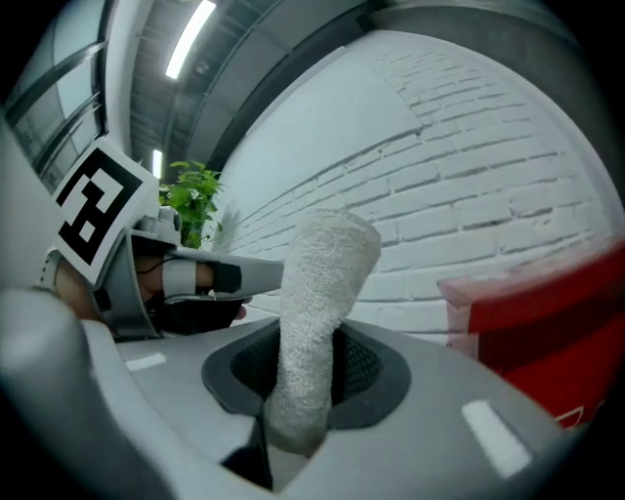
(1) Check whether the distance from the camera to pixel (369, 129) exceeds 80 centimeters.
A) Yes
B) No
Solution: B) No
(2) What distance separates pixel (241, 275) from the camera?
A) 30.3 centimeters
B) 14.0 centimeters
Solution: B) 14.0 centimeters
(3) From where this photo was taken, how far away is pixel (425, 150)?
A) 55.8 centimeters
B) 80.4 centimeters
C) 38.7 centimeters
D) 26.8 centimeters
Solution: D) 26.8 centimeters
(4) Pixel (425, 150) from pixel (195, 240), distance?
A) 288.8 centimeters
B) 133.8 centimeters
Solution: B) 133.8 centimeters
